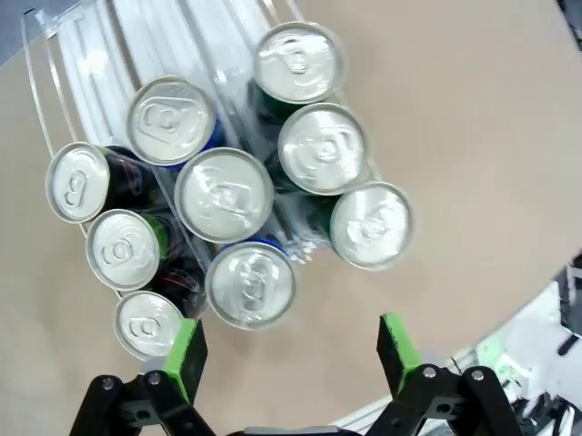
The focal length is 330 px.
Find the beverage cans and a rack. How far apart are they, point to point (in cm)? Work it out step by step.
Beverage cans: at (228, 194), depth: about 17.3 cm
Rack: at (68, 54), depth: about 26.9 cm
Offset in the image plane: about 27.2 cm
Depth offset = 26.9 - 17.3 = 9.6 cm
Distance = sqrt(offset in the image plane^2 + depth offset^2) = sqrt(27.2^2 + 9.6^2) = 28.8 cm
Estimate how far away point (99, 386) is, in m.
0.085
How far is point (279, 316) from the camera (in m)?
0.185
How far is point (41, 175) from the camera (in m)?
0.283
